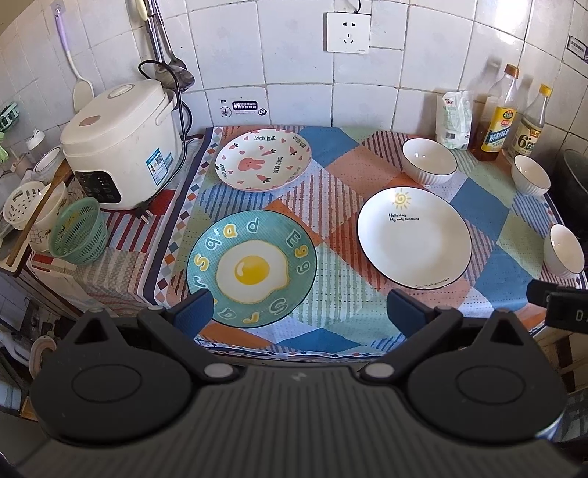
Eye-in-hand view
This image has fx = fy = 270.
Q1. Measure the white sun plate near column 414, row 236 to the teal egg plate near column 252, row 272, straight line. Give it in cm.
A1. 27.6cm

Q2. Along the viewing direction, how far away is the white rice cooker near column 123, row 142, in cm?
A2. 39.7cm

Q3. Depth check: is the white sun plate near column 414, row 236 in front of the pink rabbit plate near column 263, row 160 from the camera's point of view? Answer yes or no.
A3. yes

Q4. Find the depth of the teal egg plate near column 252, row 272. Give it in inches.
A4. 16.4in

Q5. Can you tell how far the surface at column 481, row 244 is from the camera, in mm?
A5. 427mm

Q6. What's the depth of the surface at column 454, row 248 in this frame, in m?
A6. 0.410m

